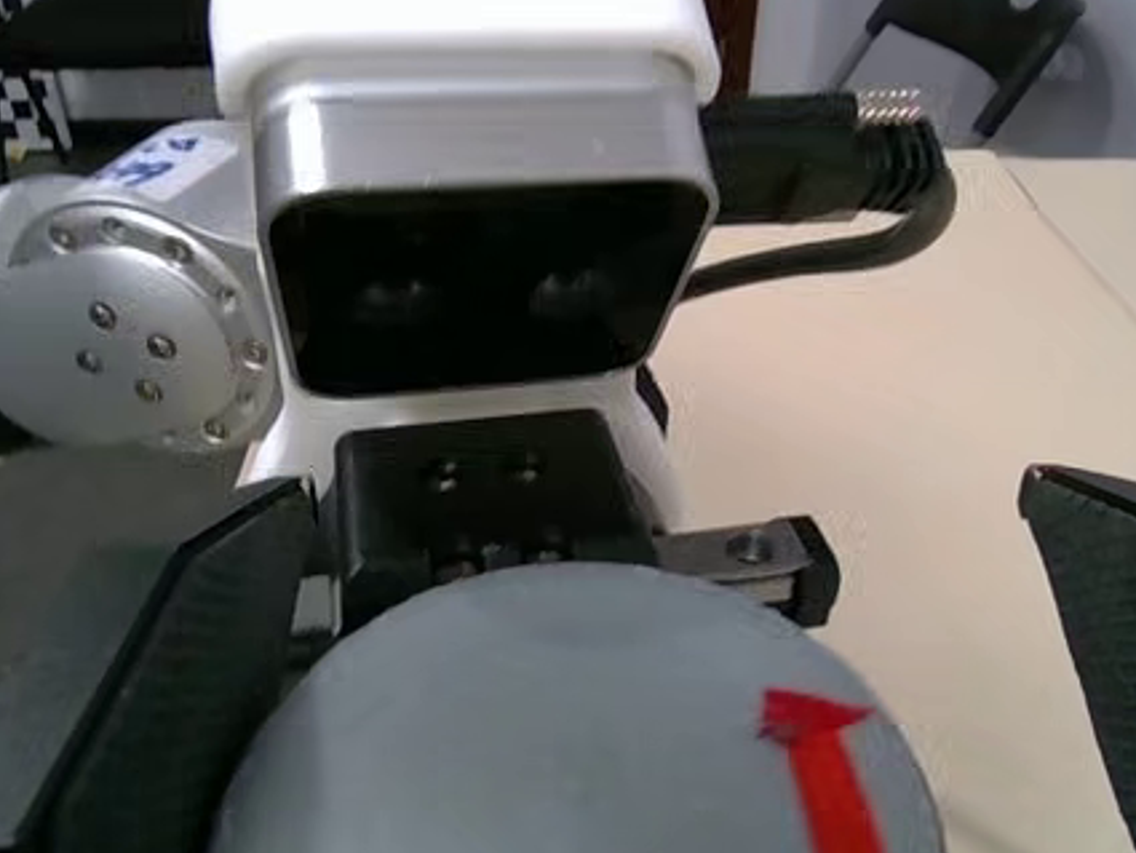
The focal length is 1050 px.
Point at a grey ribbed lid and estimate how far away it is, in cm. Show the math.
Pixel: (511, 846)
Endpoints: (223, 815), (934, 815)
Apparent size = 934 - 223 = 711 px
Physical size ≈ 4.6 cm
Distance from the camera = focal length · physical size / apparent size = 1050 · 4.6 / 711 = 6.8 cm
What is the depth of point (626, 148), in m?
0.092
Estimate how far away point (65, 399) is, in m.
0.202
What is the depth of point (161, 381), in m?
0.197
